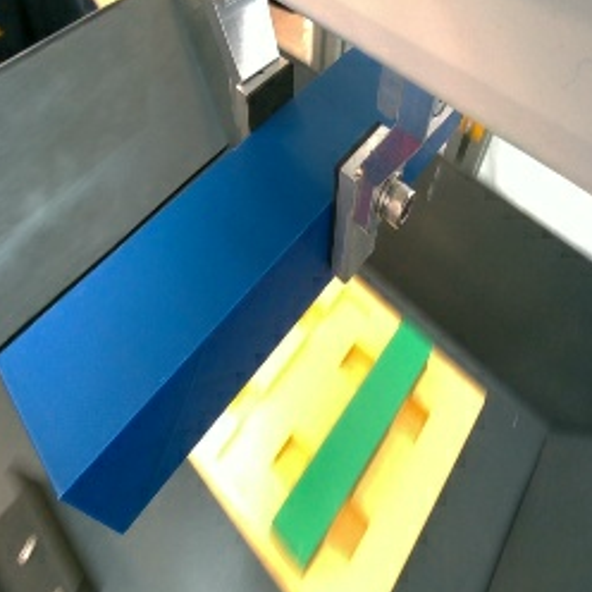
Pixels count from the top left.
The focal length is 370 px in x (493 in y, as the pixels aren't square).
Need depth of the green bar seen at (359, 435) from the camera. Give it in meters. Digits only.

0.335

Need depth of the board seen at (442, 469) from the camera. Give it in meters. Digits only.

0.349

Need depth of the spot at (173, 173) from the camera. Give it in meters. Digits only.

0.562

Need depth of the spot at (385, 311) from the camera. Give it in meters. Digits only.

0.423

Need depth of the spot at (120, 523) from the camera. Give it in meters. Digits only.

0.117

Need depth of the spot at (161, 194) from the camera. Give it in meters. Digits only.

0.554

